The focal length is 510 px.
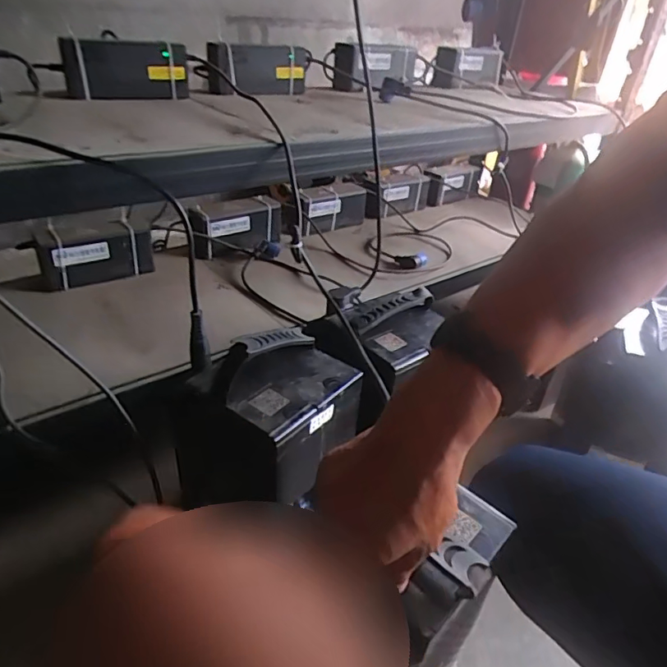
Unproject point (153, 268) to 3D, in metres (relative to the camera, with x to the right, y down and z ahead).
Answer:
(-0.323, -0.117, 0.914)

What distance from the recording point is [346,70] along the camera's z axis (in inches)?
37.72

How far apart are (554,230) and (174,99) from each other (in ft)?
2.23

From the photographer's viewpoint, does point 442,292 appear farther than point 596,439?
Yes

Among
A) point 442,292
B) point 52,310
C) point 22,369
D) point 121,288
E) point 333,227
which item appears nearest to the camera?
point 22,369

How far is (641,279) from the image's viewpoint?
0.31 m

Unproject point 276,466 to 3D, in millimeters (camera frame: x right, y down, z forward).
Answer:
(-65, 150, 578)

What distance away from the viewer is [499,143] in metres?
0.91

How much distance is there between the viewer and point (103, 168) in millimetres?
492

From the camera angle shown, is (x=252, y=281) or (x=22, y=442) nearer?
(x=22, y=442)

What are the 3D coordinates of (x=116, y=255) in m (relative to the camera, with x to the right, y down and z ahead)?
(-0.368, -0.133, 0.864)

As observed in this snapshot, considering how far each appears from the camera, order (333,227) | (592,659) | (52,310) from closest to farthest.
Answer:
(592,659), (52,310), (333,227)

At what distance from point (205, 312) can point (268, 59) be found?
45.9 centimetres

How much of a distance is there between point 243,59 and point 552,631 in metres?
0.91

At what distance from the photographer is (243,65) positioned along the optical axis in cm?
88.3

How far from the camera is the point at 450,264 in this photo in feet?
3.41

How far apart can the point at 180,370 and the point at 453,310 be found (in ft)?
2.47

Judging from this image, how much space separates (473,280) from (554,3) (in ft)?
2.99

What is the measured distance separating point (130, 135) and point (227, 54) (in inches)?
14.11

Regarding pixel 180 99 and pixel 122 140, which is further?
pixel 180 99

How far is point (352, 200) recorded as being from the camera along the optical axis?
1147mm

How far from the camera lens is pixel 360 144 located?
0.71m

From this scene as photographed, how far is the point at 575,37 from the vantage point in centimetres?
146.0
